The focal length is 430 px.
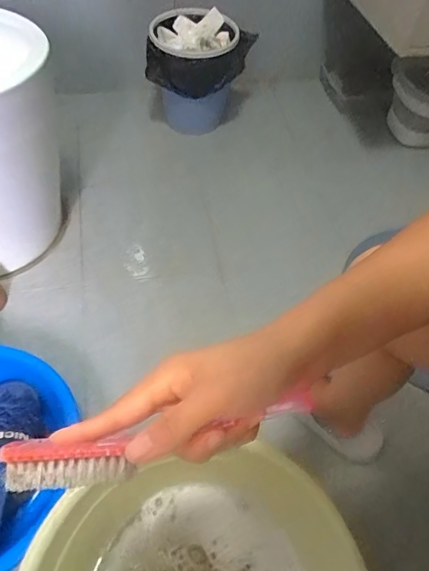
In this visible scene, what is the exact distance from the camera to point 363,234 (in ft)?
3.949

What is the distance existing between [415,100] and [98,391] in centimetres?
96.4

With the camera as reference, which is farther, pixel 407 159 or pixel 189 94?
pixel 407 159

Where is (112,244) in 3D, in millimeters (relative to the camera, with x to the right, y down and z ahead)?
(-233, -94, 976)

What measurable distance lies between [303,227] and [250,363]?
0.990 metres

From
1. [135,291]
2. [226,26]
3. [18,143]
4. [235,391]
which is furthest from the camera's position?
[226,26]

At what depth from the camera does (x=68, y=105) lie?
3.450 feet

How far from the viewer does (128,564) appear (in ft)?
1.987

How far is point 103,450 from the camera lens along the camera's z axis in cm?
24.9

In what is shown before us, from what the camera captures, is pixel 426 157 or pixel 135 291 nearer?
pixel 135 291

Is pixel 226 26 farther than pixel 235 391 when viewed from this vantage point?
Yes

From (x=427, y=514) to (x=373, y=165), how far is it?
87.8 cm

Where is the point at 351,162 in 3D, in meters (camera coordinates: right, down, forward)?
(0.386, -0.348, 1.211)

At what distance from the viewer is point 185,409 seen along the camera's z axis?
9.62 inches

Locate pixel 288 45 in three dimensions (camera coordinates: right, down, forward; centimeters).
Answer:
(19.5, -63.2, 113.1)

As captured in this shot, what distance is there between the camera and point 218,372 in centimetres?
25.1

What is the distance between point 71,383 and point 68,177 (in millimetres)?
510

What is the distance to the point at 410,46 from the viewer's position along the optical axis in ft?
2.786

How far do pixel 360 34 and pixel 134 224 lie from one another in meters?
0.818

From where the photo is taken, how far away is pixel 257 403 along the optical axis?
9.81 inches

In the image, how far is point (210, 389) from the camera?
0.801ft

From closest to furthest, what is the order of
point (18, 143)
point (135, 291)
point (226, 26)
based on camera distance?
1. point (18, 143)
2. point (135, 291)
3. point (226, 26)

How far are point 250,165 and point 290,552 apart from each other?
0.934 m
